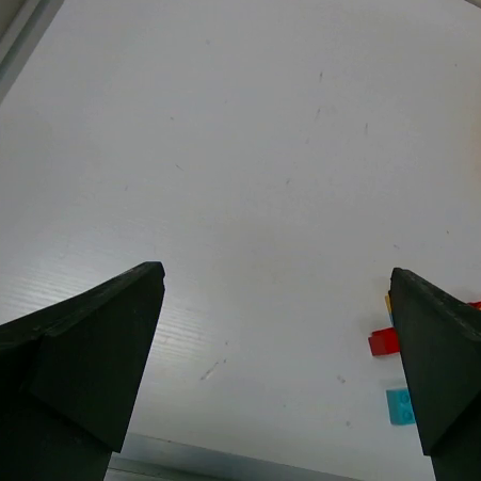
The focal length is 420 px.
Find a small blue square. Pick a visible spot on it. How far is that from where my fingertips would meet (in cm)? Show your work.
Where the fingertips would meet: at (274, 275), depth ~ 14.9 cm
Small blue square: at (401, 412), depth ~ 39.9 cm
Ahead = object depth - fingertip depth = 39.9 - 14.9 = 25.0 cm
Right of the fingertips ~ 11.2 cm
Down from the fingertips ~ 15.9 cm
Straight-line distance = sqrt(ahead**2 + right**2 + down**2) = sqrt(25.0**2 + 11.2**2 + 15.9**2) = 31.7 cm
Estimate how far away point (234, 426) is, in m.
0.368
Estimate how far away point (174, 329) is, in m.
0.378
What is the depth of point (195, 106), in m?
0.456
